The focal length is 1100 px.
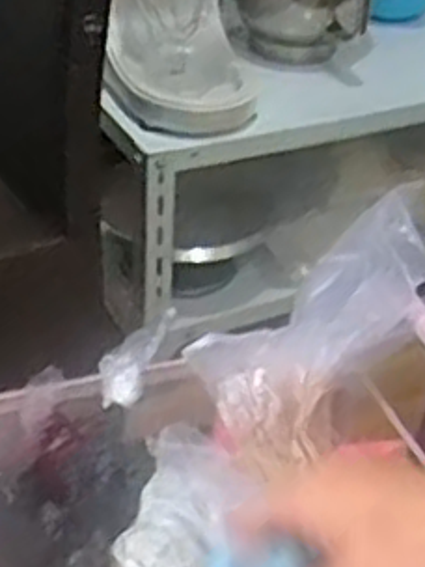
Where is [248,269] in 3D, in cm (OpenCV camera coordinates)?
(5.8, -2.3, 175.0)

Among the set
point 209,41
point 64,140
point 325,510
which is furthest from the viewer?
point 209,41

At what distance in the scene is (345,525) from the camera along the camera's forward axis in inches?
15.18

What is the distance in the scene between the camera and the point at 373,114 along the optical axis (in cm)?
166.0

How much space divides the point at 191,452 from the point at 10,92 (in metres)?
0.650

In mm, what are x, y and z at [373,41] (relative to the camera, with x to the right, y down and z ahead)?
(245, -367, 1661)

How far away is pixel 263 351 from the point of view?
617 millimetres

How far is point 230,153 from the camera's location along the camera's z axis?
60.30 inches

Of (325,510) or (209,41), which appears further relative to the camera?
(209,41)

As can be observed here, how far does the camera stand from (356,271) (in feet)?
1.943

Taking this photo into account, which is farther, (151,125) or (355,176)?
(355,176)

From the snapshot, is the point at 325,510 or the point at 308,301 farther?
the point at 308,301

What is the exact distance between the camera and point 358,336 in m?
0.600

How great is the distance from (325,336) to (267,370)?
0.041 meters

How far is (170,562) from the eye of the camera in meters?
0.540

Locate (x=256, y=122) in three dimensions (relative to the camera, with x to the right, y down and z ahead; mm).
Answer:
(62, -228, 1546)

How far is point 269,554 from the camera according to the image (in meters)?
0.403

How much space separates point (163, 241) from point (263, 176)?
0.945ft

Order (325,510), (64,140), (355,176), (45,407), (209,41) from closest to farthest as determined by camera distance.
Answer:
1. (325,510)
2. (45,407)
3. (64,140)
4. (209,41)
5. (355,176)

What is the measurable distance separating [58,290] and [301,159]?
678 millimetres

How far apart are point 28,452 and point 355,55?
1.148 metres

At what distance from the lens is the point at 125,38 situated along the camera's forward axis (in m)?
1.461

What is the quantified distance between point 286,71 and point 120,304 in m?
0.415
